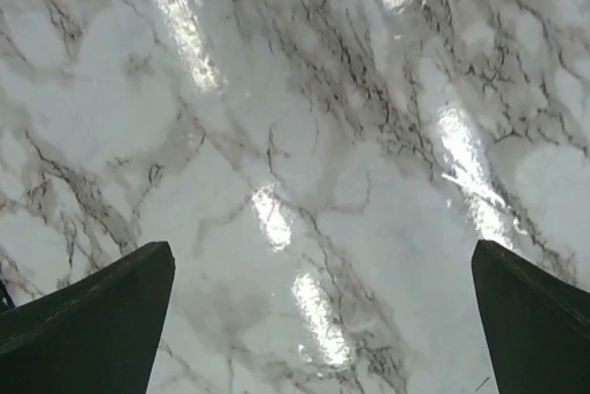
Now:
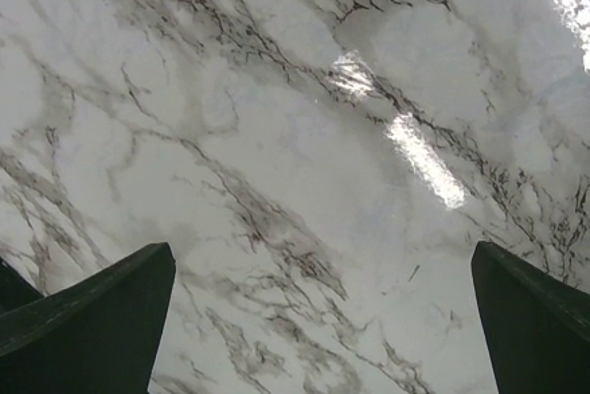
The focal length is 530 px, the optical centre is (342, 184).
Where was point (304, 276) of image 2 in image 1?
[370, 371]
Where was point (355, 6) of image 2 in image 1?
[512, 132]
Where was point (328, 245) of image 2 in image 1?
[408, 342]
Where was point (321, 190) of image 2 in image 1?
[422, 286]
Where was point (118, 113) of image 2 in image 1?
[245, 168]
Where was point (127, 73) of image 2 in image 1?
[273, 133]
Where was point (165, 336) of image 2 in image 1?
out of view
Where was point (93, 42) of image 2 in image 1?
[252, 97]
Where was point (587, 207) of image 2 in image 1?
out of view
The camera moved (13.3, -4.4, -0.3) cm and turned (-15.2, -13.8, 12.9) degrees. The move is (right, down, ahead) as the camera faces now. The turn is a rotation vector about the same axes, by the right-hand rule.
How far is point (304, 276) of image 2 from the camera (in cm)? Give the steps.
In image 1: (370, 371)
Lens distortion: small
Corrected for the turn = (370, 371) rotated by (15.2, 13.8, -12.9) degrees = (523, 204)
Disparity in x = 523 − 304 = 219 px
Pixels from centre = 523 − 342 = 181 px
Depth = (focal length × move right − pixels from centre × move ahead) / disparity = (530 × 13.3 − 181 × (-0.3)) / 219 = (7049 − (-54.3)) / 219 = 7103.3 / 219 = 32.4 cm
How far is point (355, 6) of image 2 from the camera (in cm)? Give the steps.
In image 1: (512, 132)
Lens distortion: small
Corrected for the turn = (512, 132) rotated by (15.2, 13.8, -12.9) degrees = (651, -95)
Disparity in x = 651 − 355 = 296 px
Pixels from centre = 651 − 342 = 309 px
Depth = (focal length × move right − pixels from centre × move ahead) / disparity = (530 × 13.3 − 309 × (-0.3)) / 296 = (7049 − (-92.7)) / 296 = 7141.7 / 296 = 24.1 cm
